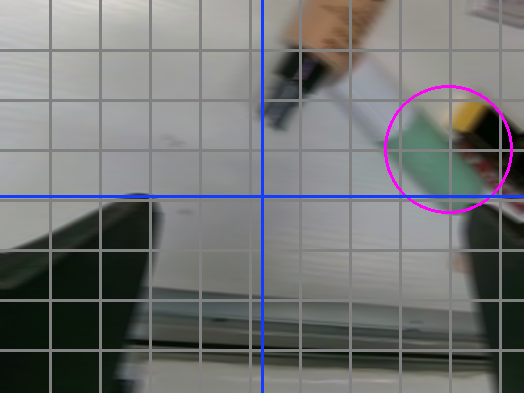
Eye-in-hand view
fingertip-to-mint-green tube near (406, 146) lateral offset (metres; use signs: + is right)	0.047
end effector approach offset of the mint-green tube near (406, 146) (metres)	0.121
